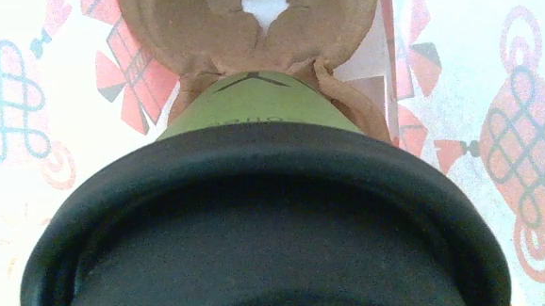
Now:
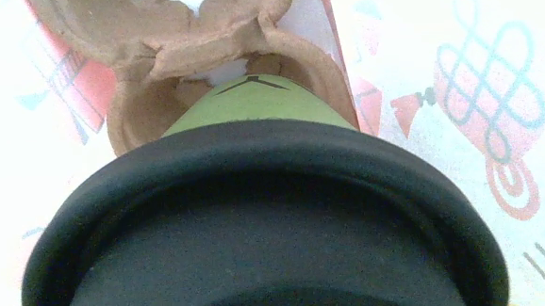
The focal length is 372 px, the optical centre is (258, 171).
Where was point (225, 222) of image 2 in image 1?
on the gripper
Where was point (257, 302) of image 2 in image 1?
on the gripper
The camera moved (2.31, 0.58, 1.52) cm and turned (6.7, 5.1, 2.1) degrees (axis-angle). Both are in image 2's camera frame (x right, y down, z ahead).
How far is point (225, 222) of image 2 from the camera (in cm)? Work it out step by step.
Match in image 1: it moves with the camera, so can't triangulate
Depth by eye ≈ 6.0 cm
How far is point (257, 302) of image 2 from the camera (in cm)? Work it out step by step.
Match in image 1: it moves with the camera, so can't triangulate
Depth by eye ≈ 5.1 cm
